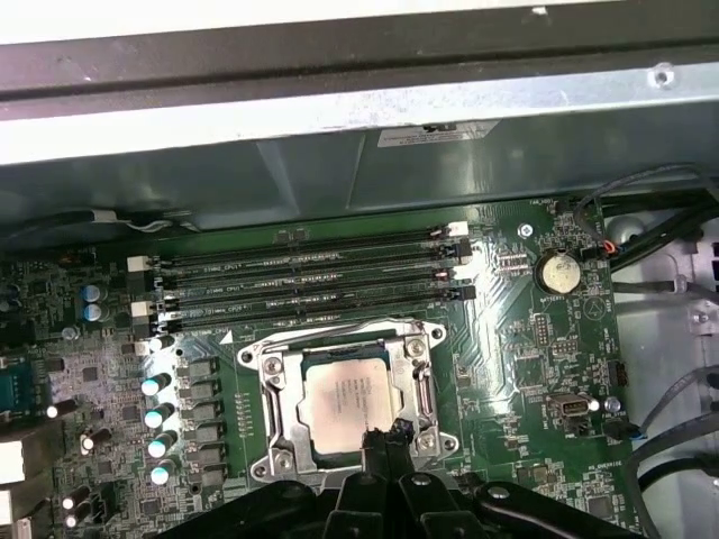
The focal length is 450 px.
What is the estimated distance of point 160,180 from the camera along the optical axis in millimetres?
141

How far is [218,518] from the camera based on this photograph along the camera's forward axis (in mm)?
90

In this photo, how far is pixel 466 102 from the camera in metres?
0.075

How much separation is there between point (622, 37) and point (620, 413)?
0.697 ft

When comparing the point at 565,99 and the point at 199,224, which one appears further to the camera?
the point at 199,224

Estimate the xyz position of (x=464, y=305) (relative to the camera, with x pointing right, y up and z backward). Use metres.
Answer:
(0.054, -0.016, -0.227)

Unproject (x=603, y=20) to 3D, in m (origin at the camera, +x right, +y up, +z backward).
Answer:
(0.042, 0.044, -0.076)

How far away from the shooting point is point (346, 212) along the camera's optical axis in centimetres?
21.0

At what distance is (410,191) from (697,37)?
11.3cm

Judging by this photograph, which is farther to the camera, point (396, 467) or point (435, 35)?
point (396, 467)

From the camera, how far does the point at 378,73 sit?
74 mm

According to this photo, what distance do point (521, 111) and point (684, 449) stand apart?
0.262 meters

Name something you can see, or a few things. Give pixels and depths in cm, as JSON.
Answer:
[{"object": "green motherboard", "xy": [506, 338], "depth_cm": 22.8}]

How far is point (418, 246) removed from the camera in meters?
0.224

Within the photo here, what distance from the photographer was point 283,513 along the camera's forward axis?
0.306ft

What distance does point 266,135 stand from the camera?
0.240 feet

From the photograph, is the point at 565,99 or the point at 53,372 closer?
the point at 565,99

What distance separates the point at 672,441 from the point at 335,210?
0.594 feet
